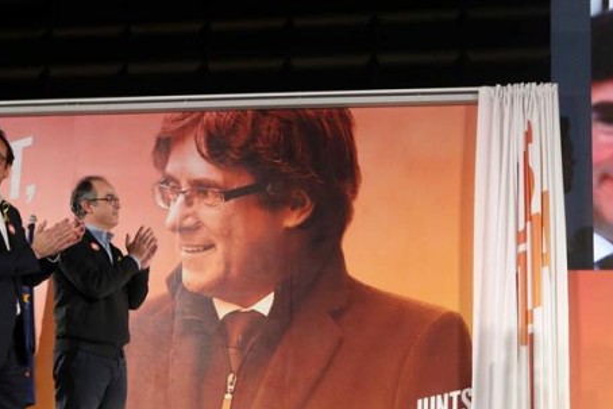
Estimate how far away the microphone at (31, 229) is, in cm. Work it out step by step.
Opposite edges: (34, 214), (29, 243)
Real size parallel to the image plane ≈ 13.9 cm
Apparent size = √((34 - 29)² + (243 - 214)²) = 29 px
Focal length ≈ 1070 px
Distance from the camera = focal length · real size / apparent size = 1070 · 13.9 / 29 = 512.9 cm
